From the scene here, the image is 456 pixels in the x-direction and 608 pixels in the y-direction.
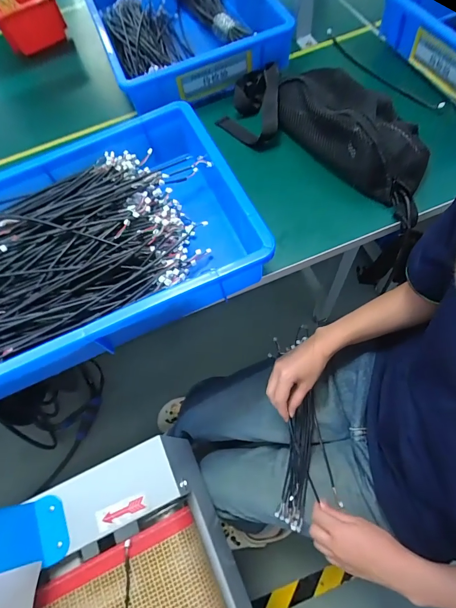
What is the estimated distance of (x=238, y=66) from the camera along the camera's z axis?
547 mm

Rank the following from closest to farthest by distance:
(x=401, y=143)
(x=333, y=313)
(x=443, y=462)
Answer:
1. (x=443, y=462)
2. (x=401, y=143)
3. (x=333, y=313)

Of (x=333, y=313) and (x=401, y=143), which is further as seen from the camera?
(x=333, y=313)

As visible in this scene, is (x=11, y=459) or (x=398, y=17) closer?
(x=398, y=17)

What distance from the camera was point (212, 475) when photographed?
60.0cm

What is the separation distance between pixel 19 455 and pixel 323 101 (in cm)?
123.4

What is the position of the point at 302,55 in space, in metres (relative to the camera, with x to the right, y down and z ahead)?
(0.136, -0.453, 0.610)

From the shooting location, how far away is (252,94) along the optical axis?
1.771 feet

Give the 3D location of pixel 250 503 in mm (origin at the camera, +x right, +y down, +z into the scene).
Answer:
(38, 330, 553)

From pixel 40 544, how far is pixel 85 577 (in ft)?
0.234

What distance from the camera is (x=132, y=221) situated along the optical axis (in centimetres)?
40.9

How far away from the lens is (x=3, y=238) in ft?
1.362

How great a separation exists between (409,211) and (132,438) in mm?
991

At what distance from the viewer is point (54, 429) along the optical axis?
1.068 metres

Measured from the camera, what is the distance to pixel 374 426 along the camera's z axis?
48.0 cm

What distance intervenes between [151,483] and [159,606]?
140mm

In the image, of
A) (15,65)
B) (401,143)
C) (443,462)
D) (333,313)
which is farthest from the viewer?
(333,313)

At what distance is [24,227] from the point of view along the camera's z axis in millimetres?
426

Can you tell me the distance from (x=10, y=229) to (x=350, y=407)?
1.786 feet

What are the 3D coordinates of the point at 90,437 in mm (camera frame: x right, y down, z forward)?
(-437, 423, 1062)

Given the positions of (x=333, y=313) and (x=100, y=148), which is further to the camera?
(x=333, y=313)

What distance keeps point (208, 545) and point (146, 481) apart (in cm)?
12.9

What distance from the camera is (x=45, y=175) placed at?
46.9cm
